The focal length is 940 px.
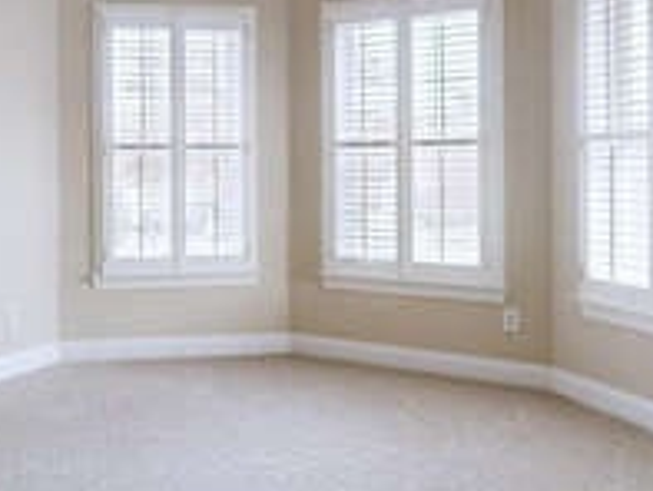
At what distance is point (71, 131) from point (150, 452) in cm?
229

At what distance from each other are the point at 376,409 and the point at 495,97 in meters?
1.80

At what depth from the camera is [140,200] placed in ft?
18.3

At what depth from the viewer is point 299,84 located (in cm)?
580

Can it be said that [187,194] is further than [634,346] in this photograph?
Yes

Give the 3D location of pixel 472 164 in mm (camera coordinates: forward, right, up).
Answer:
(5387, 751, 456)

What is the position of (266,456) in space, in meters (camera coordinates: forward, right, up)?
(3.97, -0.27, -0.86)

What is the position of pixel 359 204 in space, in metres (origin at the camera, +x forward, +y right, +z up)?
(5.70, 0.16, 0.25)

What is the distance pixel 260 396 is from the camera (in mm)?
4933

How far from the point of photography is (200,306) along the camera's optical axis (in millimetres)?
5760

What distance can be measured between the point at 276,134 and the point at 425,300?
1319mm

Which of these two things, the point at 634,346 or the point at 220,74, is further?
the point at 220,74

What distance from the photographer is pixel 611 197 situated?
186 inches

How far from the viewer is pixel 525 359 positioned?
5.36m

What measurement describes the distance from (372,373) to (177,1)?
246 cm

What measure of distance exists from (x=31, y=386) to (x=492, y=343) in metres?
2.50

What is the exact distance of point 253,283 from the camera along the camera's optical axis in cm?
586

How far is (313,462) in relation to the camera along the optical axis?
3.91 meters

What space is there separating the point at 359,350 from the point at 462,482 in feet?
6.77

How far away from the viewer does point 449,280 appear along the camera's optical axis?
547cm
